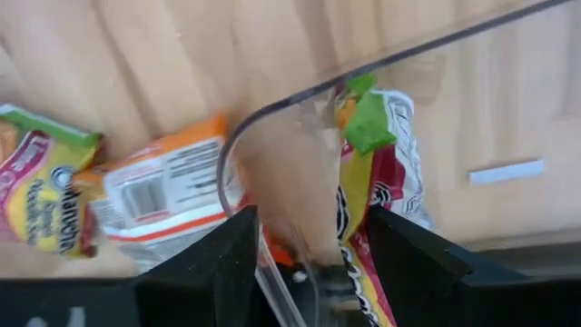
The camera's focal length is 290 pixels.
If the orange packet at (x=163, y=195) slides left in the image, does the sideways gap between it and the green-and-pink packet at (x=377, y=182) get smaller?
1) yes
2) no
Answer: 2)
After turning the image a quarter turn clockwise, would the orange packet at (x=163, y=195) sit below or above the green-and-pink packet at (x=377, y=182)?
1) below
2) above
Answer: 2)
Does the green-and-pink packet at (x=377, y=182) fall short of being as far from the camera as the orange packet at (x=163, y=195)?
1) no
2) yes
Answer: 2)
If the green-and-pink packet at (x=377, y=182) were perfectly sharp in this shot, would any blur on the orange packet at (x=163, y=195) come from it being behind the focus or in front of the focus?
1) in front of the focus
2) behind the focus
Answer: 2)
